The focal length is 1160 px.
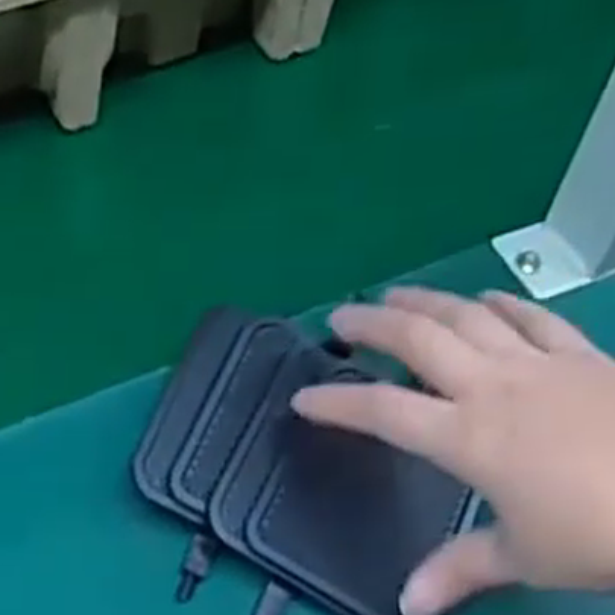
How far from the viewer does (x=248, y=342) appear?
489 millimetres

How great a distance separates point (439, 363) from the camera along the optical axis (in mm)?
415

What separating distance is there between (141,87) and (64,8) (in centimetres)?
11.3

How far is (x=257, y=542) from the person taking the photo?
1.434 feet

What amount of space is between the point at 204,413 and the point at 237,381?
2.1 cm

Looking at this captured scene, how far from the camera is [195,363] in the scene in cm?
48.1

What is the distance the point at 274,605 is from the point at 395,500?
64 mm

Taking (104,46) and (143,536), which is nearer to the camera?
(143,536)

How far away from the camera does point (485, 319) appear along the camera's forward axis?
425 millimetres

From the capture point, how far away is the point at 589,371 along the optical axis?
396 mm

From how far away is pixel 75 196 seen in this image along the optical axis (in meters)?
0.619

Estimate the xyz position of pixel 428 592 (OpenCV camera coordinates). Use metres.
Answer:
(0.042, 0.099, 0.411)

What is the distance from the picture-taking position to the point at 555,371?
0.394 metres

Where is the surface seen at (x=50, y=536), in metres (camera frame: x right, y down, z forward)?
(-0.107, 0.096, 0.476)

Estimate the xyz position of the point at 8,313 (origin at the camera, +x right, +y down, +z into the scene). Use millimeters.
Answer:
(-163, 3, 620)

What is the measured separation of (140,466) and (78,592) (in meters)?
0.066

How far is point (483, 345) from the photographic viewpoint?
0.415 meters

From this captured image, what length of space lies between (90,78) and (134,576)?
24.1 centimetres

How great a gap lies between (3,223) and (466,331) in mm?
287
